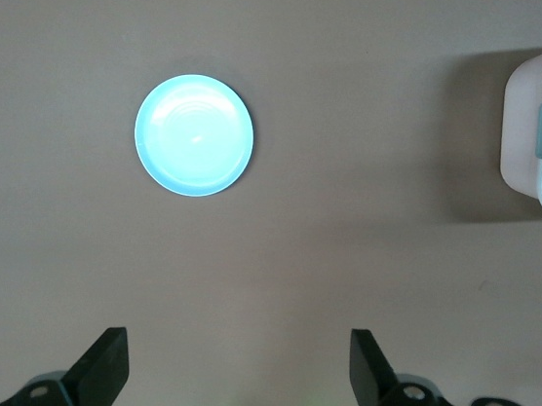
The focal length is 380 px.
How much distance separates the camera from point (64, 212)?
around 62.7 centimetres
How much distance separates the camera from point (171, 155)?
around 59.5 centimetres
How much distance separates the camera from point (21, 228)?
around 63.5 centimetres
